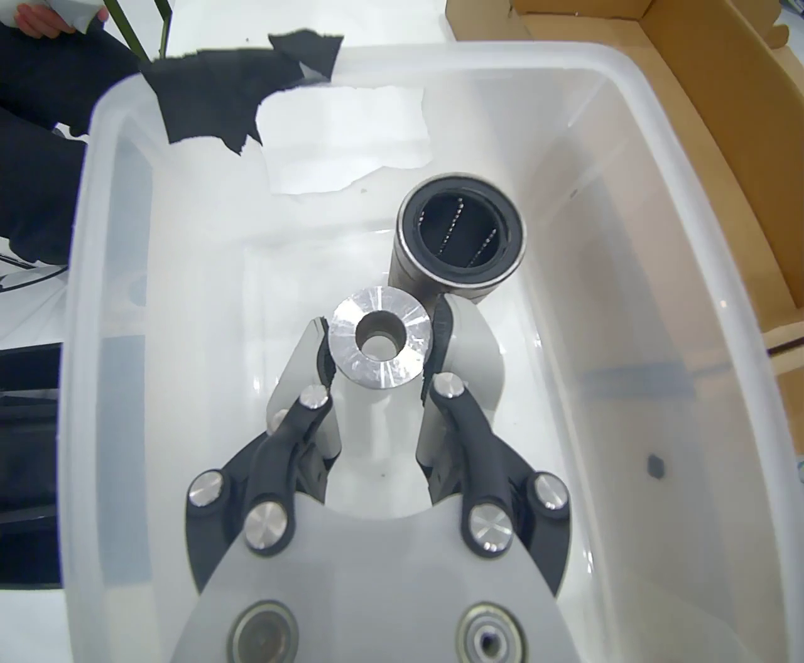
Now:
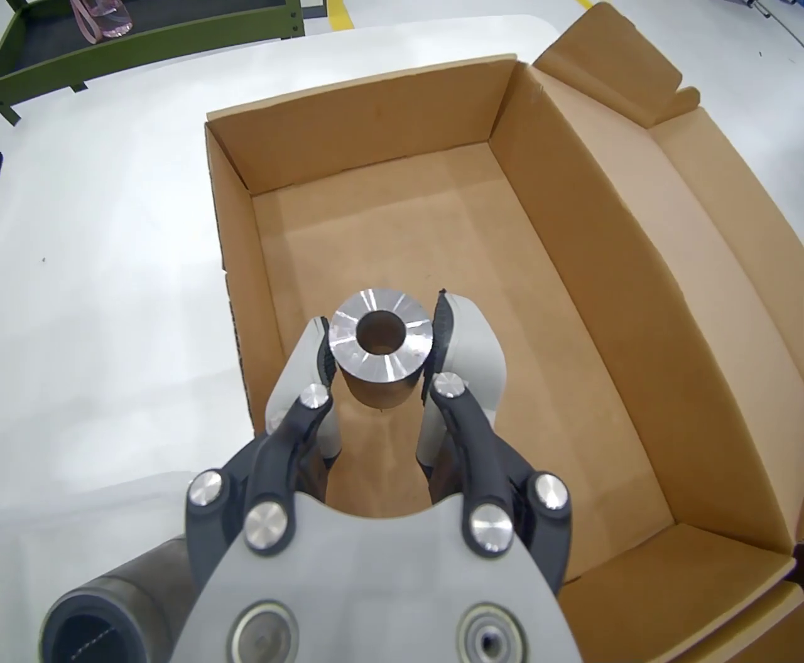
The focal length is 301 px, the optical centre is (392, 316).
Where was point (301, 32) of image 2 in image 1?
out of view
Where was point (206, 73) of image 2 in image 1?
out of view
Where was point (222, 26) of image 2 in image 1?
out of view
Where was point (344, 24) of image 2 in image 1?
out of view
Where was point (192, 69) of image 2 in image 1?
out of view
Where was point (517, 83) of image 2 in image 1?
out of view
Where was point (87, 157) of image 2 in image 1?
out of view
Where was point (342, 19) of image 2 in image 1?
out of view
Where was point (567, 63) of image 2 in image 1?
out of view
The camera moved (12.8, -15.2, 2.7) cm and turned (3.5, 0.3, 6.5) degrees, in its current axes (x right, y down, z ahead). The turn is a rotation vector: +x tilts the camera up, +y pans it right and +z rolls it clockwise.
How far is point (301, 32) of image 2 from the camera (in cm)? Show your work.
Match in image 1: out of view, so can't triangulate
Depth by eye ≈ 59.9 cm
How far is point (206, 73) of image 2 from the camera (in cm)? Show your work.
Match in image 1: out of view, so can't triangulate
Depth by eye ≈ 27.8 cm
